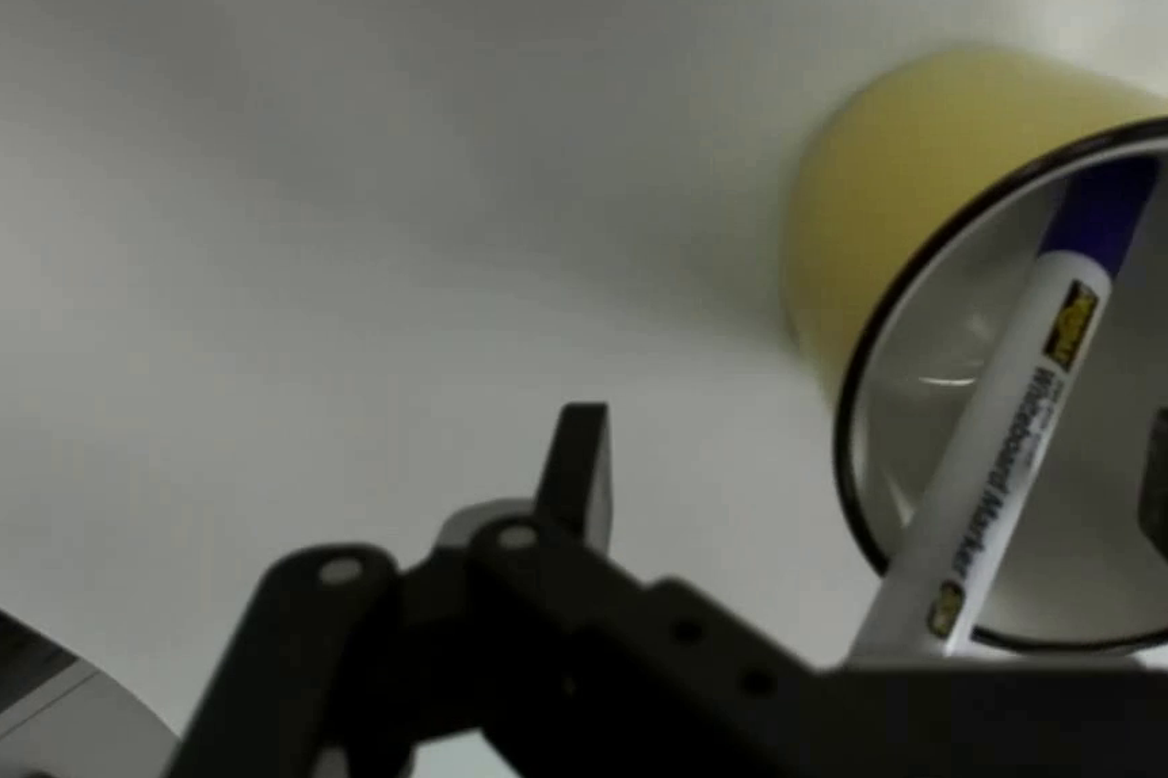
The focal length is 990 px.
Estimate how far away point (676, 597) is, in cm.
9.7
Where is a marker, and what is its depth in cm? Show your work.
Position in the image: (941, 575)
Edges: (972, 394), (1051, 430)
Apparent size = sqrt((1051 - 972)**2 + (430 - 394)**2) = 87 px
Actual size ~ 1.3 cm
Distance from the camera = focal length * actual size / apparent size = 990 * 1.3 / 87 = 14.8 cm
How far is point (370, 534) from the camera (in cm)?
25.6
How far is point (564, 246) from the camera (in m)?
0.227
